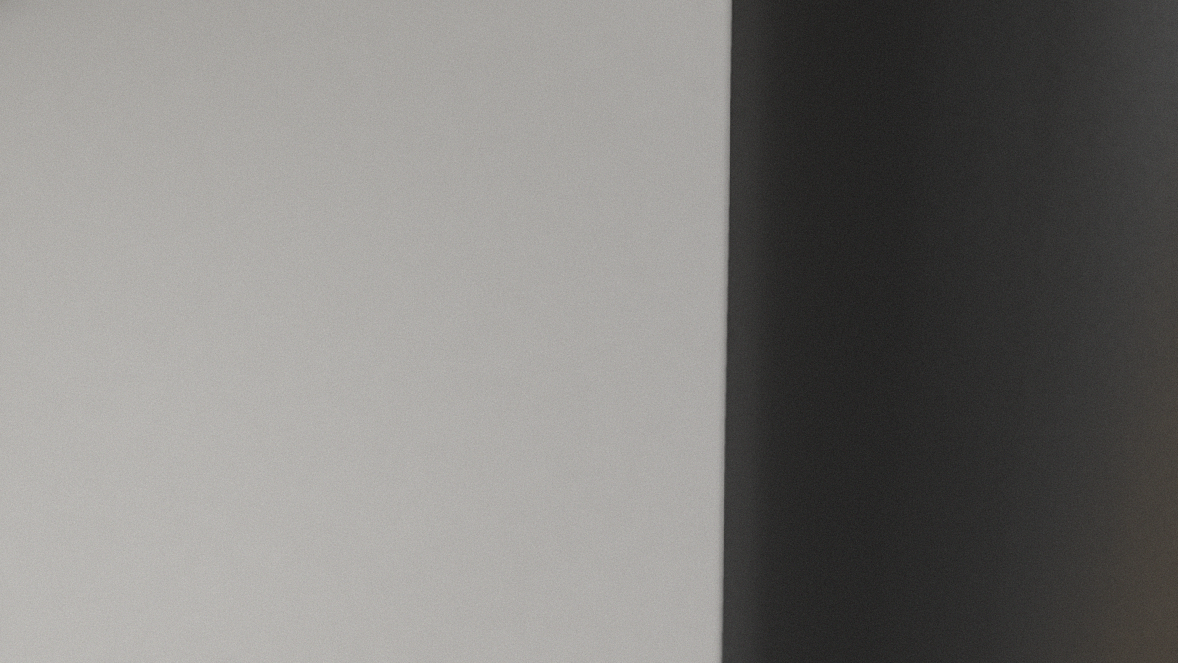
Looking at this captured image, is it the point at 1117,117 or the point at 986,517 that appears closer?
the point at 1117,117

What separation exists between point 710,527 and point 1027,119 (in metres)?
1.889

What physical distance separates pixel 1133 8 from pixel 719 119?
2596 mm

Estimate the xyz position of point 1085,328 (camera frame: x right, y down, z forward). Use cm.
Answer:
(4.7, 0.0, 18.5)

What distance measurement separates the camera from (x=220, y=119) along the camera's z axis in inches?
107.46

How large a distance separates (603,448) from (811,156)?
196.7 cm

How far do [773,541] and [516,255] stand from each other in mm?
2247

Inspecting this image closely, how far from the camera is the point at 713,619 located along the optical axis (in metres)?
1.936

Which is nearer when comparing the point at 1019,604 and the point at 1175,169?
the point at 1175,169

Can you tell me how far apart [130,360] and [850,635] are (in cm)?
213.3

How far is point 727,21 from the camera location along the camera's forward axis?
299.2cm

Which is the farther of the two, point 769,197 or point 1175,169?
point 769,197

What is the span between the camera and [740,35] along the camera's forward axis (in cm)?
19.8

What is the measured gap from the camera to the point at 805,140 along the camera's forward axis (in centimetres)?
18.9

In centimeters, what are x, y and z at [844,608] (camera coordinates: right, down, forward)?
(2.8, 3.1, 21.5)

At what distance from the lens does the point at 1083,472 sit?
0.640 ft

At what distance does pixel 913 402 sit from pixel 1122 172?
0.033 metres

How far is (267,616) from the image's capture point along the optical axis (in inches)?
76.09

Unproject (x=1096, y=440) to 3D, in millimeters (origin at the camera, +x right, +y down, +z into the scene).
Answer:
(51, 11, 193)

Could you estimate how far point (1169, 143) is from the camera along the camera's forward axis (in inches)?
6.86

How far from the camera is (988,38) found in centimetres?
17.1
